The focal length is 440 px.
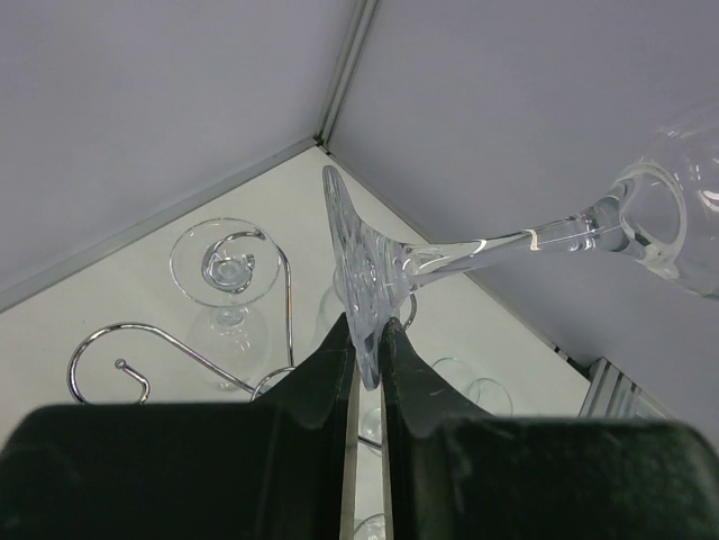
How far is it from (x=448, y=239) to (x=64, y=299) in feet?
2.20

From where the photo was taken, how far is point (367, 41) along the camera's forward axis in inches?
30.63

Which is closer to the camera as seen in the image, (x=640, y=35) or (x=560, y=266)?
(x=640, y=35)

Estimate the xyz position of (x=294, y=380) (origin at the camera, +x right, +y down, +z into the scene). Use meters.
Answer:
(-0.014, 0.022, 0.089)

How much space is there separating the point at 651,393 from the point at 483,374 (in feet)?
1.18

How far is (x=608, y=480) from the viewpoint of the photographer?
30 millimetres

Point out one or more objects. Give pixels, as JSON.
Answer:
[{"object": "wine glass", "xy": [360, 270]}]

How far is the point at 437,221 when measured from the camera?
90.4 cm

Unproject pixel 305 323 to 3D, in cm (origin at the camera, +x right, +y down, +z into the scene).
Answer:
(-9.2, 8.0, 67.0)

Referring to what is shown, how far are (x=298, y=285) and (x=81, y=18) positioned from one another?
42.5cm

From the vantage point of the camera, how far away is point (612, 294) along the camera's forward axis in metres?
0.76

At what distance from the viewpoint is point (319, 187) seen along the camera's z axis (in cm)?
84.2

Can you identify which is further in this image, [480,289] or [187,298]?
[480,289]

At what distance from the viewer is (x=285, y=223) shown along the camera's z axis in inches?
30.07

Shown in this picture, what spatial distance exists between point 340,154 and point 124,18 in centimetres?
54.8

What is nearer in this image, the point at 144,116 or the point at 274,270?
the point at 144,116

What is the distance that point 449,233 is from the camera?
90.0 centimetres

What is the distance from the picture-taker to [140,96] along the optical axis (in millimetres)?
524
